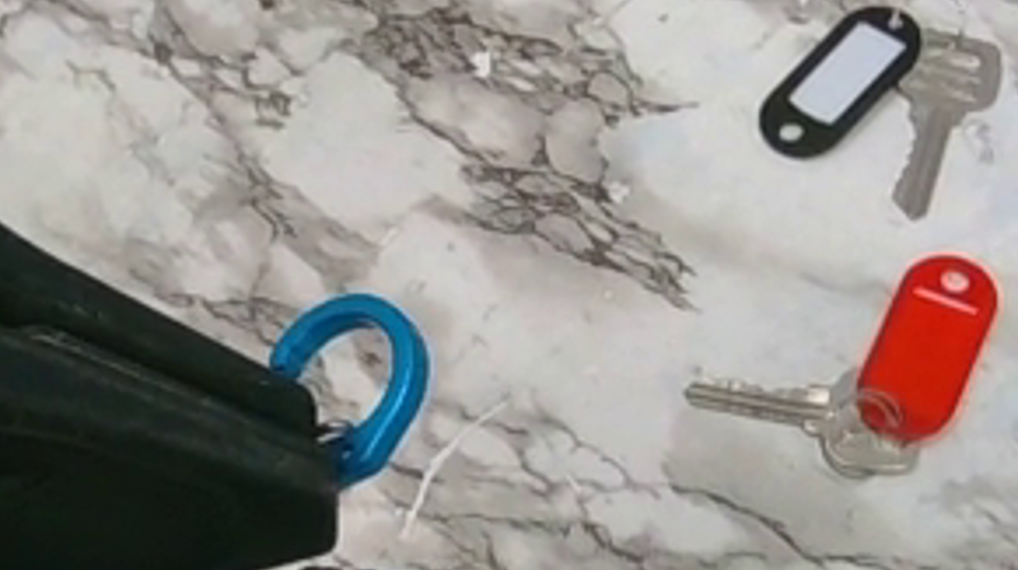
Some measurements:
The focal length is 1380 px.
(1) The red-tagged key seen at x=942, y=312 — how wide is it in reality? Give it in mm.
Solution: 21
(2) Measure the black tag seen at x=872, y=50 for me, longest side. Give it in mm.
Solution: 49
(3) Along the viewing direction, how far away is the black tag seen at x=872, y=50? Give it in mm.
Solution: 345
